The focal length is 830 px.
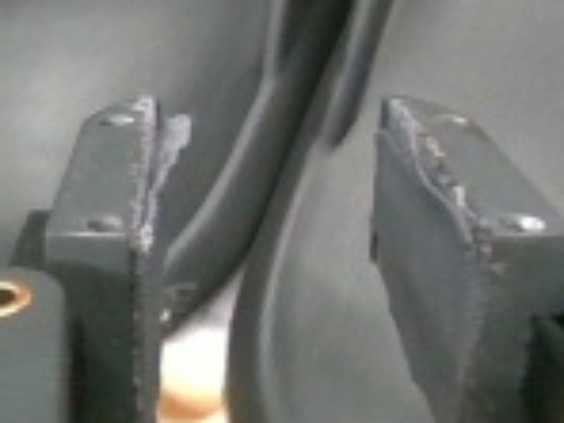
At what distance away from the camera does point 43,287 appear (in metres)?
0.071

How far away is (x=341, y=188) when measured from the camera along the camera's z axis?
0.186m

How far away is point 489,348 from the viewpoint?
0.263ft

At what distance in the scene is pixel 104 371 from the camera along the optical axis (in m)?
0.078

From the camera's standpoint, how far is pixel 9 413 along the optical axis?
0.058 m

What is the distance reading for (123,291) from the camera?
2.98 inches

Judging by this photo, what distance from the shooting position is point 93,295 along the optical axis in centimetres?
7.5

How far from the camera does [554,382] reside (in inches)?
3.10
